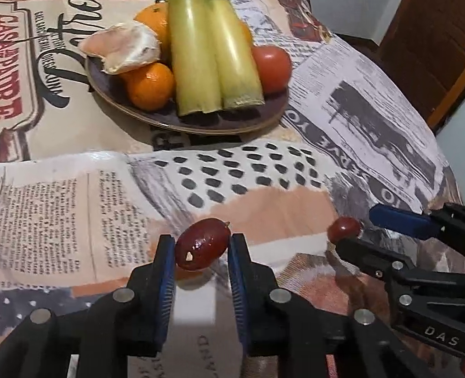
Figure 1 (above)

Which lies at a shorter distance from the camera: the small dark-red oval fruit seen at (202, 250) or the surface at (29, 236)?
Looks like the small dark-red oval fruit seen at (202, 250).
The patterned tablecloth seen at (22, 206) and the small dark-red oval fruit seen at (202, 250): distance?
The distance is about 12.9 centimetres.
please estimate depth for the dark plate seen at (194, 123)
It's roughly 19.6 centimetres from the lens.
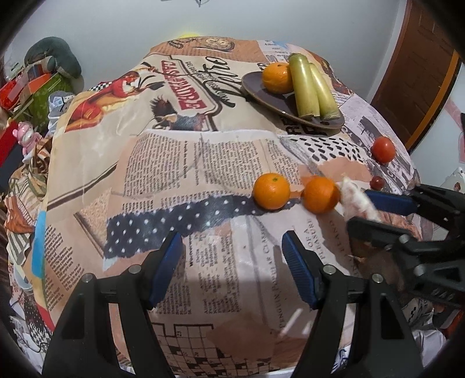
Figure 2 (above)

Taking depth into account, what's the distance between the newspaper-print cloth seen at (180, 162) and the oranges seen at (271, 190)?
~9.4 centimetres
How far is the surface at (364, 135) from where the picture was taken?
The depth is 27.2 centimetres.
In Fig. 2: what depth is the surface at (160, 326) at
The camera is 9.9 centimetres from the surface at (160, 326).
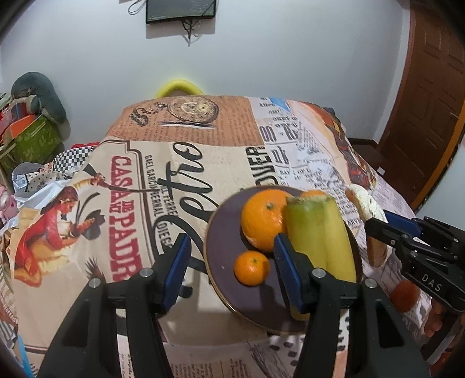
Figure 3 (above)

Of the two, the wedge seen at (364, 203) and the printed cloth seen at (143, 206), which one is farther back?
It would be the printed cloth.
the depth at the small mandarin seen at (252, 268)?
15.5 centimetres or so.
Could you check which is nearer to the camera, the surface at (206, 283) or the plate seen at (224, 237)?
It looks like the surface at (206, 283) is nearer.
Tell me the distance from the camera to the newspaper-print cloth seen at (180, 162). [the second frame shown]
It's roughly 17.5 centimetres from the lens.
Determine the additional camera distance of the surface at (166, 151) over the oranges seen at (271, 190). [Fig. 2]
The surface at (166, 151) sits 3.3 centimetres further back.
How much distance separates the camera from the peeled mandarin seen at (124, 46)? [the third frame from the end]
Looks like 16.6 centimetres.
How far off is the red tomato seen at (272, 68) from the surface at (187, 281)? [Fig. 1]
Estimated: 18.5 centimetres.
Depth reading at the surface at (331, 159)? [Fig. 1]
Depth: 24.4 centimetres.
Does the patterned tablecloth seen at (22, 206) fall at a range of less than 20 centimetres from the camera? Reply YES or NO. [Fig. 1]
YES
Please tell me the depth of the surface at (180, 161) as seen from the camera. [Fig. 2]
Roughly 17.5 centimetres from the viewpoint.
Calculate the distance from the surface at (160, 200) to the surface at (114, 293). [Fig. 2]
Around 10.6 centimetres, point to point.
